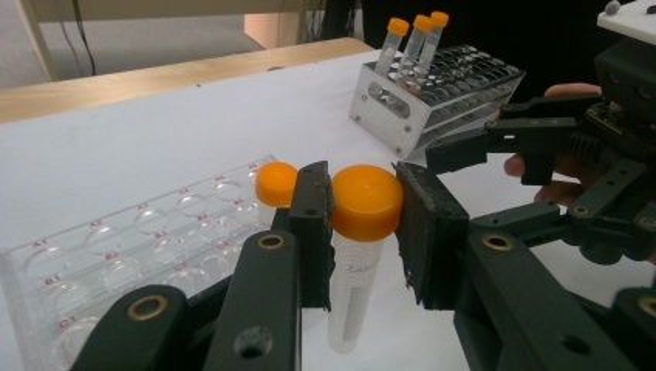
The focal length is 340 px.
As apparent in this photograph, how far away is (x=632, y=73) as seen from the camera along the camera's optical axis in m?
0.168

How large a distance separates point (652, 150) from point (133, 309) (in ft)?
0.729

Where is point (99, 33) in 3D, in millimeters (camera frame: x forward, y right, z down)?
(1903, -1301, -871)

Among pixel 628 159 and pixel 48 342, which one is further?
pixel 628 159

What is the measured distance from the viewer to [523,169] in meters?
0.222

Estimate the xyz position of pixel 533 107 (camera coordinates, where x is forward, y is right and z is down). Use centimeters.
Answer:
(21.4, 13.2, -5.0)

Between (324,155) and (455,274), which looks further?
(324,155)

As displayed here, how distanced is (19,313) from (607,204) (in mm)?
262

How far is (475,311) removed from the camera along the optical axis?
2.87 inches

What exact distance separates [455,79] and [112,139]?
0.385 m

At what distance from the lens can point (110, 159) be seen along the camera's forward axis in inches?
12.05

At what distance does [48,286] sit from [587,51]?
1.157m

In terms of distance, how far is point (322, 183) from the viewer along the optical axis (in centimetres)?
9.6

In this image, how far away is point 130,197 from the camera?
282mm

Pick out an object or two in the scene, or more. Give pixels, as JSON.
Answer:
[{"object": "orange-capped clear plastic tube", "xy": [365, 203]}]

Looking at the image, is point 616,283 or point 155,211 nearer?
point 155,211

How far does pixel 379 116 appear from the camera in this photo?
0.397 metres

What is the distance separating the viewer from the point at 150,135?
0.340 m
